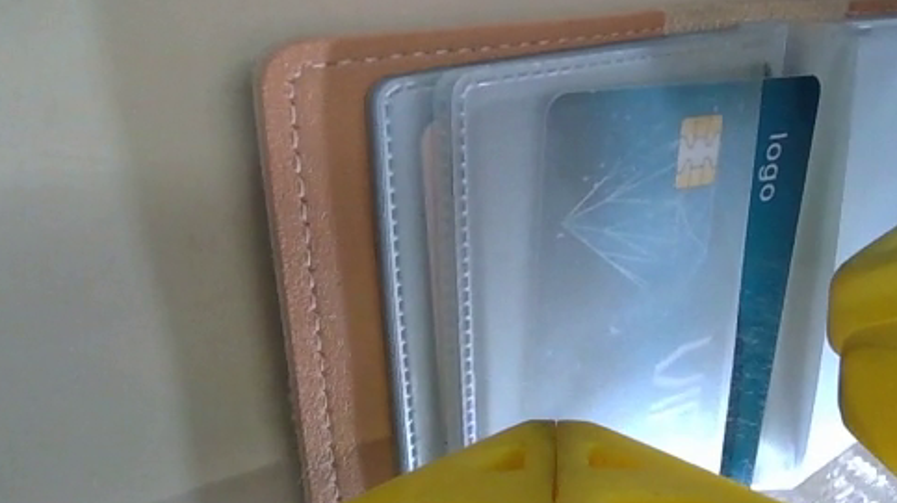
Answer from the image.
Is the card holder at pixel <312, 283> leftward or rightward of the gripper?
Going by the photo, left.
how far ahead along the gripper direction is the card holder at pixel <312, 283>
0.4 in from the fingertips.
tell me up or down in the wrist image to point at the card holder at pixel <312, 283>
Should be up.
